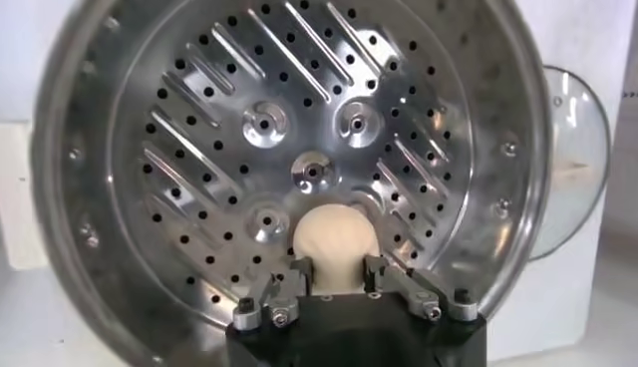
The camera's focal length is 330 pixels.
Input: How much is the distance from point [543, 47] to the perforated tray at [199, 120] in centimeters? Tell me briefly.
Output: From point [543, 47] to the perforated tray at [199, 120] it is 48.2 cm.
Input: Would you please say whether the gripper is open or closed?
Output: Partly open, around an object
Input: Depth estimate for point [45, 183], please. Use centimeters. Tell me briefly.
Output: The camera is separated from point [45, 183] by 16.4 cm.
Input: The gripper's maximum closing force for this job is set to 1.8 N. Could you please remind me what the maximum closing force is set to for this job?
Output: The maximum closing force is set to 1.8 N.
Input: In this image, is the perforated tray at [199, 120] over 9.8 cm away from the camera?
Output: yes
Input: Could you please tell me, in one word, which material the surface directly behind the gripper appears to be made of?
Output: Metal
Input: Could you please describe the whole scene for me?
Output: A black gripper with metal-jointed fingers holds a smooth, rounded, cream-coloured object over a large round steamer-like metal pan. The pan's base has many small holes, raised ridges and several round dimples. To the right is a round, clear lid with a rim, and the surroundings are mostly white.
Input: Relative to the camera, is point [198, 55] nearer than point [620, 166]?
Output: yes
